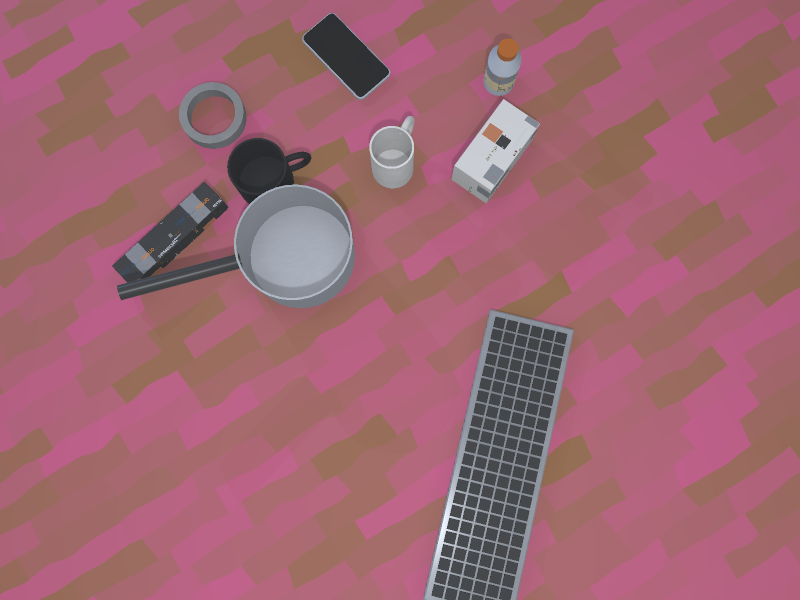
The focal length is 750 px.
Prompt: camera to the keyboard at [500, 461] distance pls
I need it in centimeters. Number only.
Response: 110.4

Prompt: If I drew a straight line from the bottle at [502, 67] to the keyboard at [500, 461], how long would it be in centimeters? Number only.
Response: 58.7

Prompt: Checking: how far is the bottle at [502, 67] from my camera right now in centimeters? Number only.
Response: 112.4

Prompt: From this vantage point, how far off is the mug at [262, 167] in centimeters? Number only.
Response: 118.7

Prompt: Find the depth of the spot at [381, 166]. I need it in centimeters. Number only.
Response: 109.3

